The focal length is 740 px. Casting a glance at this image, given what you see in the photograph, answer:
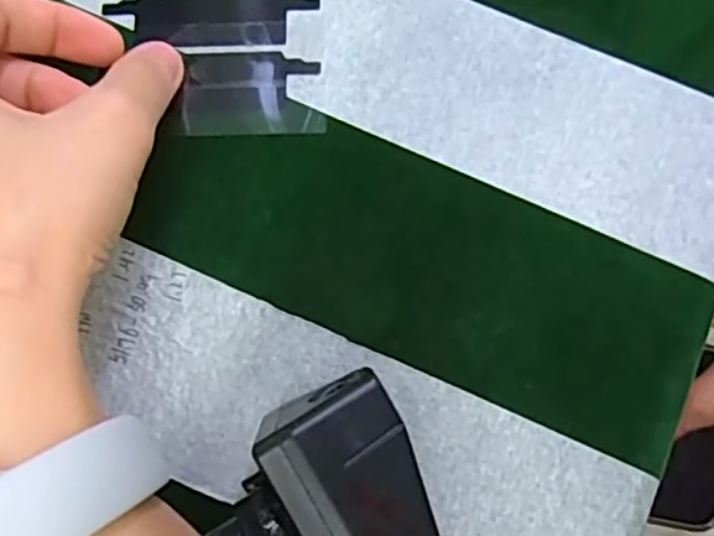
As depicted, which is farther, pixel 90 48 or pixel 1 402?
pixel 90 48

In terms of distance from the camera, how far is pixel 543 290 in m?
0.203

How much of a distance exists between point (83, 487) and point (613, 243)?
0.490ft

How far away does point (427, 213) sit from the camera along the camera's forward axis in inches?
8.15

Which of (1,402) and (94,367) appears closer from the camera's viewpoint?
(1,402)

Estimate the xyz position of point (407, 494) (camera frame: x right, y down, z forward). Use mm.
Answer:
(10, 46, 152)

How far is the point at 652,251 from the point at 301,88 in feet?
0.354

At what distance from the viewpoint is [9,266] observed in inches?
5.32

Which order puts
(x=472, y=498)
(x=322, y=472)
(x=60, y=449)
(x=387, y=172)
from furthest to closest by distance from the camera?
1. (x=387, y=172)
2. (x=472, y=498)
3. (x=322, y=472)
4. (x=60, y=449)

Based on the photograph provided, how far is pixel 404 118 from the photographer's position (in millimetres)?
213

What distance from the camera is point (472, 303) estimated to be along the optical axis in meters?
0.202

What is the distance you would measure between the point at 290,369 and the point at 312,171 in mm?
56

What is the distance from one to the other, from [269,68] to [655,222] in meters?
0.117

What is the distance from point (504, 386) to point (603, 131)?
7.8 cm

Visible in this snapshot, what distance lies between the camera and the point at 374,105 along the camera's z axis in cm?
21.3

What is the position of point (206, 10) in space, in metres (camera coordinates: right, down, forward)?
(-0.046, -0.077, 0.220)

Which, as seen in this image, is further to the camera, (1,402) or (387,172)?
(387,172)

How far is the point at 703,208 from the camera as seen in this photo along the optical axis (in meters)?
0.209

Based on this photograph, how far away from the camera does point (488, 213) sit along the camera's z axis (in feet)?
0.681

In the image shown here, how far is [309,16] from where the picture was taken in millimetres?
220

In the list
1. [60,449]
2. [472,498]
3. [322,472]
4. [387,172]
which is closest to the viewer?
[60,449]

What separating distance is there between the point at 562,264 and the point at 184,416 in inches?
4.31

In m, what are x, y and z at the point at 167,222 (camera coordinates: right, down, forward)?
(-0.053, -0.013, 0.204)
